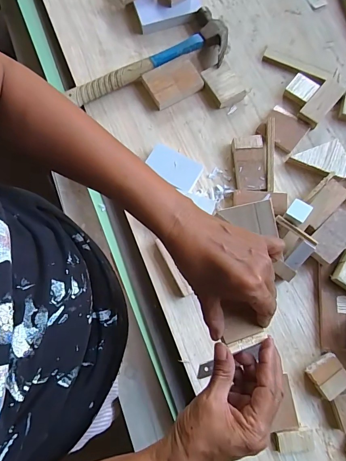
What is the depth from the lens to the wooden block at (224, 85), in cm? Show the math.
Edge pixels: (209, 68), (231, 106)
True span across the view: about 7.2 cm
Apparent span = sqrt((231 - 209)^2 + (106 - 68)^2) = 44 px
Focal length: about 310 px
Depth = focal length * true span / apparent span = 310 * 7.2 / 44 = 50.7 cm
